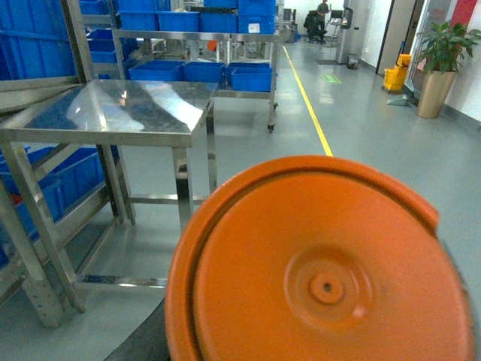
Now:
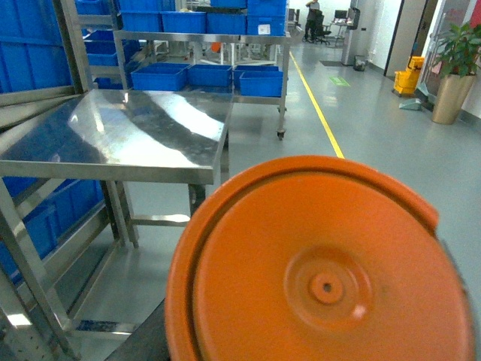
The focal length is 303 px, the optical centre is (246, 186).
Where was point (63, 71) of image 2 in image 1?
[68, 64]
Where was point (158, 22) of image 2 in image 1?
[155, 22]
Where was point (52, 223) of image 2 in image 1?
[60, 196]
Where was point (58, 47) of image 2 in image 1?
[65, 42]
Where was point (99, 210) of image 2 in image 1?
[100, 188]
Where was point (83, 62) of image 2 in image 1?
[86, 55]
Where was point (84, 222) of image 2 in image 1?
[87, 198]
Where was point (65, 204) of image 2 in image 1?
[70, 181]
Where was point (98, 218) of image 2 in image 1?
[99, 196]
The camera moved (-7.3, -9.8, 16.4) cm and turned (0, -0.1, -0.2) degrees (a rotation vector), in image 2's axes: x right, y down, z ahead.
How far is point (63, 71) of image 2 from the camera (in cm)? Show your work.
Match in image 1: (68, 64)
Lens distortion: small
Without the rotation = (68, 64) rotated by (0, 0.1, 0.2) degrees = (69, 64)
Shift in y = 64 − 71 = -7 px, too small to triangulate
Depth by eye ≈ 109.2 cm
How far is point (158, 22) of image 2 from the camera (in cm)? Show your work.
Match in image 1: (155, 22)
Lens distortion: small
Without the rotation = (155, 22) rotated by (0, 0.1, 0.2) degrees = (156, 22)
Shift in x = 156 − 158 = -2 px, too small to triangulate
Depth by eye ≈ 251.4 cm
